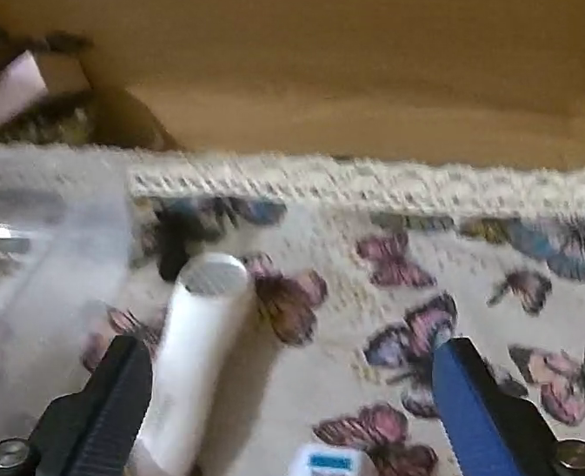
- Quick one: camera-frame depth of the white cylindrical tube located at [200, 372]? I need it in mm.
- Somewhere near 230 millimeters.
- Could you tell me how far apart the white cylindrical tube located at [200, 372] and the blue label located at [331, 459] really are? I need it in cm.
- 7.7 centimeters or so.
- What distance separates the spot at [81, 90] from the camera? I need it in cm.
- 43.1 centimeters, roughly.
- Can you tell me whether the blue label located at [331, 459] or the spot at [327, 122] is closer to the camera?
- It's the blue label located at [331, 459].
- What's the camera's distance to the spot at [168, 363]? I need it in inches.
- Close to 9.1 inches.
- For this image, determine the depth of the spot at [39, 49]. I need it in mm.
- I'd say 373 millimeters.
